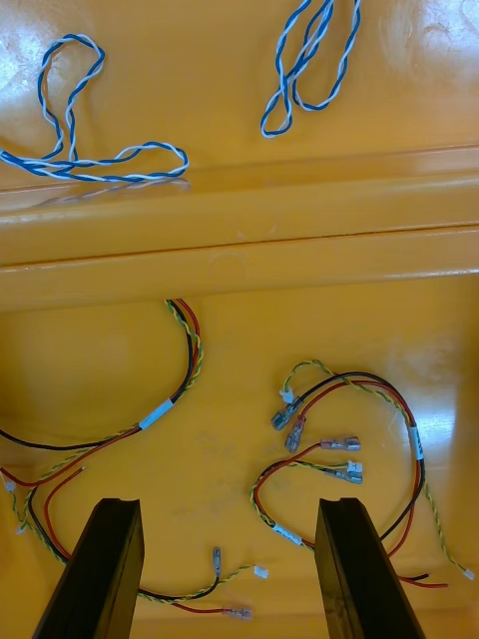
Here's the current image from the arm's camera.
Looking at this photo, what's the depth of the white sleeves at x=154, y=414? I need it in cm. Round it. -> approx. 21 centimeters
what depth is point x=132, y=64 at
I need it in cm. Round it. -> approx. 15 centimeters
Which is the closer of the two, point x=457, y=182 or point x=42, y=130? -> point x=457, y=182
